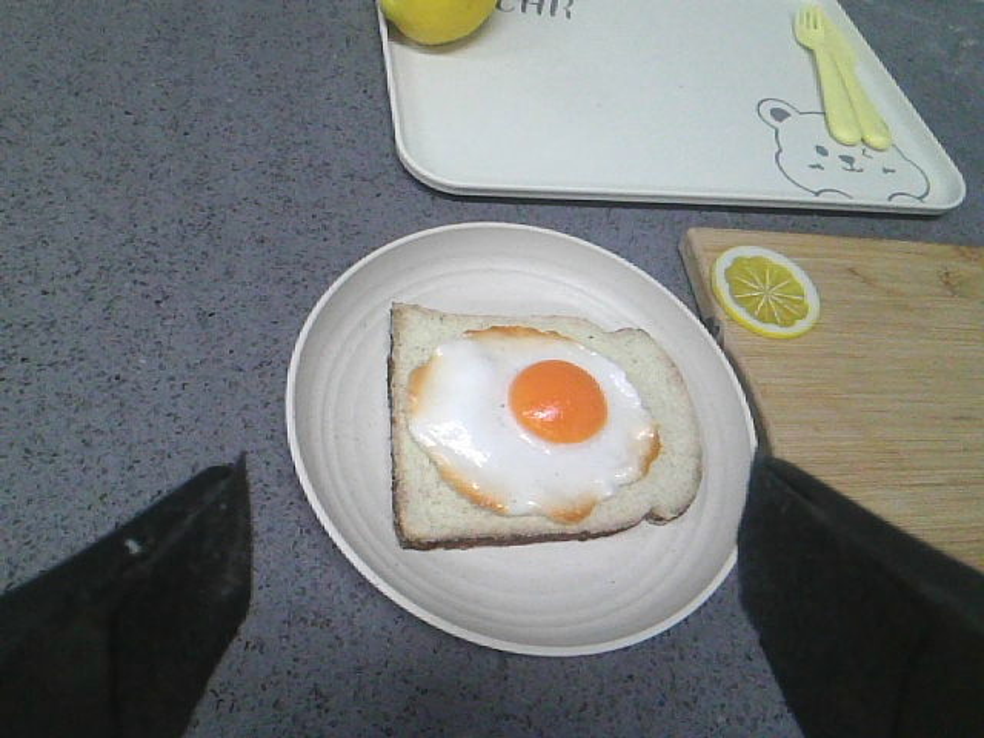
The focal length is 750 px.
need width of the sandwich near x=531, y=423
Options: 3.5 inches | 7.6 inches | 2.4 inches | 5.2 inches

5.2 inches

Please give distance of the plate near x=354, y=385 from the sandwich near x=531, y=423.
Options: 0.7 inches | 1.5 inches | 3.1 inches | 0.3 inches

3.1 inches

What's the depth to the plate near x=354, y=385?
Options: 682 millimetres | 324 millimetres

324 millimetres

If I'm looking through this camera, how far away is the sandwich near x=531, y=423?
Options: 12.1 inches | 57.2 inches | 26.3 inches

12.1 inches

